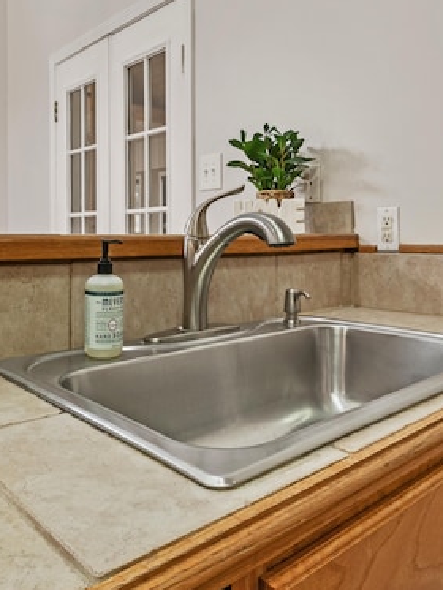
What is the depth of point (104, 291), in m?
0.816
